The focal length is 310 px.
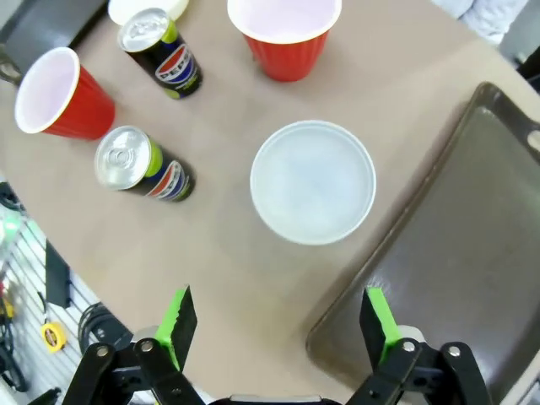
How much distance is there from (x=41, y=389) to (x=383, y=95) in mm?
885

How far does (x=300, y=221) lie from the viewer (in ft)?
1.017

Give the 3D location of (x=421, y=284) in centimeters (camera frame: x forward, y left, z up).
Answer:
(29.7, -16.3, -8.2)

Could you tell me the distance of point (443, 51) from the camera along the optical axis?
0.309 meters

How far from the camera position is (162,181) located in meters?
0.246

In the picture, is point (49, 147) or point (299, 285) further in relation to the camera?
point (49, 147)

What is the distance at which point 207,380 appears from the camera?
1.029 feet

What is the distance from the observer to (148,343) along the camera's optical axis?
11.2 centimetres

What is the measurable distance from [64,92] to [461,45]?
1.546ft

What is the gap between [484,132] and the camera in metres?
0.299

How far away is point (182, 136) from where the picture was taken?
1.086 ft

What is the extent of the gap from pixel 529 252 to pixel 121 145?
18.14 inches

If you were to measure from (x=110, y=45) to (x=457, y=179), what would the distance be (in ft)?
1.589

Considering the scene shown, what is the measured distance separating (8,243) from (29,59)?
39.6 cm

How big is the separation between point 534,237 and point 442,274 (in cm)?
15.2

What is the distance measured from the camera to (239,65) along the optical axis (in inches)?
13.00

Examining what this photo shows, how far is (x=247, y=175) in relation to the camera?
0.323 meters

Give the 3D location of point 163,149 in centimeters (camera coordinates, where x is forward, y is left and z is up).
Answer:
(24.4, 9.1, 5.0)

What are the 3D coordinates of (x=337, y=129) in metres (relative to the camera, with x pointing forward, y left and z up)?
(0.268, -0.060, 0.072)

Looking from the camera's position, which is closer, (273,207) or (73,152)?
(273,207)

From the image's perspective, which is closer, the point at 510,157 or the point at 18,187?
the point at 510,157
